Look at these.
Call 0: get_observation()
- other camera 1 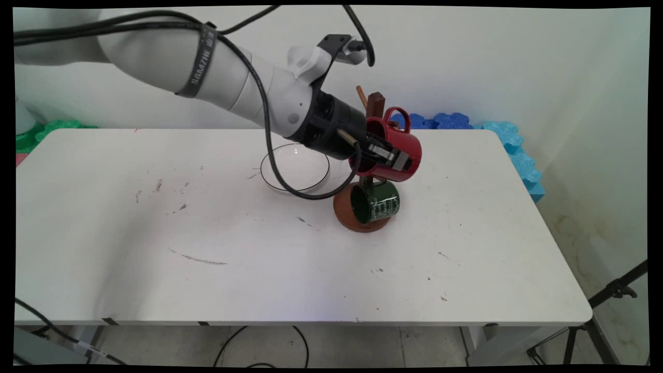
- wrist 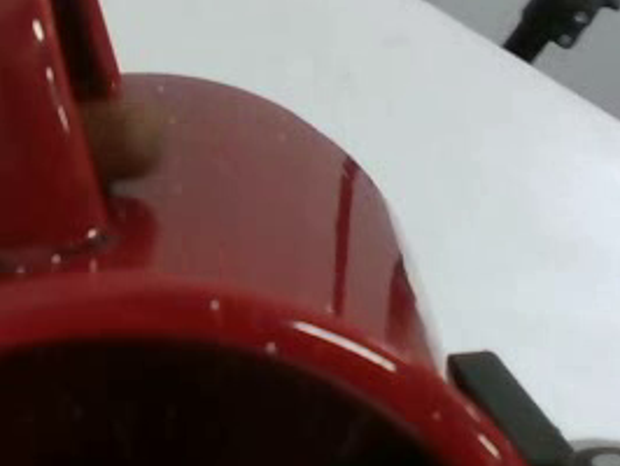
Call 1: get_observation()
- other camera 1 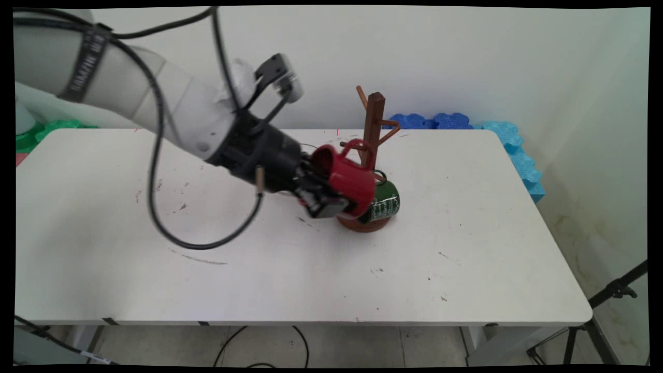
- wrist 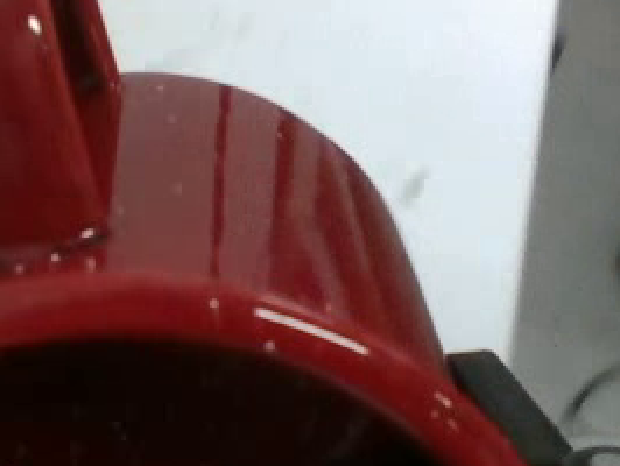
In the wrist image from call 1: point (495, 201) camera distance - 52.8 centimeters.
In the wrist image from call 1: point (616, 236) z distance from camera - 122.9 centimeters.
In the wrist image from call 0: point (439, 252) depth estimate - 57.4 centimeters.
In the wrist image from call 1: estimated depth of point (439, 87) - 54.7 centimeters.
